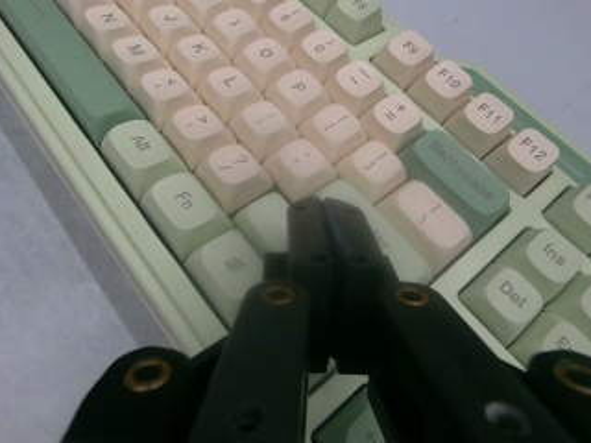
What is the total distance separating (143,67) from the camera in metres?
0.131

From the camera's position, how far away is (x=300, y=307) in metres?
0.068

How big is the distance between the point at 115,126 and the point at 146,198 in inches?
0.99

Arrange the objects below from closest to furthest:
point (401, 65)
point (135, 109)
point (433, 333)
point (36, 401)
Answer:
point (433, 333), point (36, 401), point (135, 109), point (401, 65)

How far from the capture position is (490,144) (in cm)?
13.7

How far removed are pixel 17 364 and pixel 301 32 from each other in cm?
14.1

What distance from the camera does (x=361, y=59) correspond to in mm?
155

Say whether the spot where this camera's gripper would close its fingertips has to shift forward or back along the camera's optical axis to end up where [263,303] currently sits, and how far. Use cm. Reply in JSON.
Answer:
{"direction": "back", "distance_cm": 4.4}

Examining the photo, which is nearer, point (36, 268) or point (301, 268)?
point (301, 268)

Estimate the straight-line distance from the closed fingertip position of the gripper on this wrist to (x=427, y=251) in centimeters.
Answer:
3.2

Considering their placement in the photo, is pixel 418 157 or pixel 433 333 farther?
pixel 418 157

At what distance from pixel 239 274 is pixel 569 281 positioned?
3.81 inches

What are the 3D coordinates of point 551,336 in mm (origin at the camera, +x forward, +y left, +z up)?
(109, -69, -31)

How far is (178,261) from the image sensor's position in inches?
4.34

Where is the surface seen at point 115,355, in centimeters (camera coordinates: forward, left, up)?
(11.3, 5.1, -3.8)

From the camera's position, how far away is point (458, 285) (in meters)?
0.118

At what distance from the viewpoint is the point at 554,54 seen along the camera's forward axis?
0.241 metres

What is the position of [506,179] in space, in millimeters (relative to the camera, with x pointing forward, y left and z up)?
(136, -71, 14)

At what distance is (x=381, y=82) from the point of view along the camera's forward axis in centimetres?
14.1

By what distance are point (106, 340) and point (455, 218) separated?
10.8 centimetres

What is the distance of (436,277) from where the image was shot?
119 millimetres

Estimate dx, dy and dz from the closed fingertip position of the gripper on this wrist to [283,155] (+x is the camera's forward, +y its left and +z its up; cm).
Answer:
(1.0, 1.0, 2.6)

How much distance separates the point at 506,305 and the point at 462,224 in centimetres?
2.6

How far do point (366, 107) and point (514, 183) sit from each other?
2.19 inches

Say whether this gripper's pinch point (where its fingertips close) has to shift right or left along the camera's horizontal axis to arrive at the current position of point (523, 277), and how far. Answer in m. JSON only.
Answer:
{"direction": "right", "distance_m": 0.058}

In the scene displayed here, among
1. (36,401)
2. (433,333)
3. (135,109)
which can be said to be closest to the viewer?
(433,333)

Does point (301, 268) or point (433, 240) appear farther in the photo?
point (433, 240)
